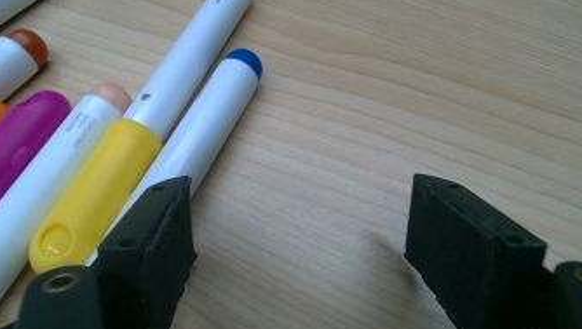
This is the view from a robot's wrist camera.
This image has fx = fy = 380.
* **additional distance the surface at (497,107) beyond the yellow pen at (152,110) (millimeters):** 27
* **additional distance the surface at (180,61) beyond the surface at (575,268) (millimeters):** 65
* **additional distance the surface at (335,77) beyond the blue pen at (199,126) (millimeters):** 32
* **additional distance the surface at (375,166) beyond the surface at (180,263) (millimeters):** 49
